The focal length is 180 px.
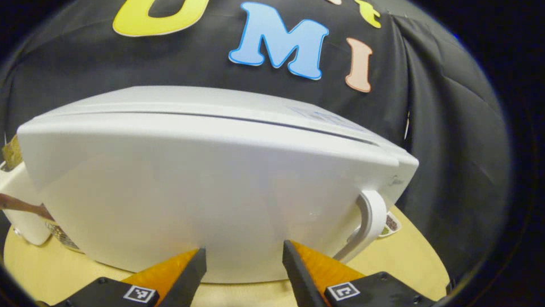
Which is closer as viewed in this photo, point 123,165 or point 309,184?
point 123,165

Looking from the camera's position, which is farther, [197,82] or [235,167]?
[197,82]

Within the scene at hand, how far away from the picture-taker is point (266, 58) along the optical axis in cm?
55.1

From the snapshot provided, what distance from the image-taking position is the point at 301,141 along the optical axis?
0.342ft

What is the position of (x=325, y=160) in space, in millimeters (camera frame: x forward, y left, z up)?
(110, -33, -4)

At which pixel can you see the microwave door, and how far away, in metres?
(196, 193), 0.098 metres

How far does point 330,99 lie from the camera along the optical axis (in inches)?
27.87

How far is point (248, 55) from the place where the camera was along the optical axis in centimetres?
52.0

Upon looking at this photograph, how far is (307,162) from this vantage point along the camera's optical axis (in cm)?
10.7

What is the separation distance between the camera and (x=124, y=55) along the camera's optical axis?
12.59 inches

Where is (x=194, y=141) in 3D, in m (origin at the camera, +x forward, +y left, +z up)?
(0.084, 0.038, 0.007)

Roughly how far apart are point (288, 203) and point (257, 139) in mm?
56

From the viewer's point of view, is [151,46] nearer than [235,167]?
No

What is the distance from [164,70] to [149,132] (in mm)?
507

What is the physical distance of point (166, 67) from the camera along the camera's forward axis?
0.417m

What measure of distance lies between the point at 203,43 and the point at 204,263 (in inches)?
24.14

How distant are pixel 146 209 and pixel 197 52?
550 millimetres

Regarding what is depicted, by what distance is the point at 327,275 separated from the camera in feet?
0.259
